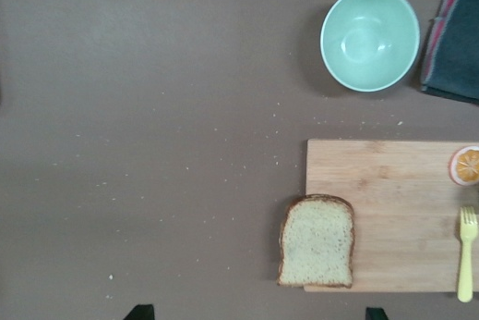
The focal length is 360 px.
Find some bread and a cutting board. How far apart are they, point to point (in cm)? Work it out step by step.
Bread: pixel (317, 225), depth ≈ 51.5 cm
Cutting board: pixel (400, 189), depth ≈ 52.0 cm
Gap in the image plane ≈ 13.1 cm
Depth gap = 52.0 − 51.5 = 0.5 cm
Distance = √(gap in the image plane² + depth gap²) = √(13.1² + 0.5²) = 13.1 cm
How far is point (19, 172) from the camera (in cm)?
52.3
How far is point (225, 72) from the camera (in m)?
0.49
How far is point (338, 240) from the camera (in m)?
0.52
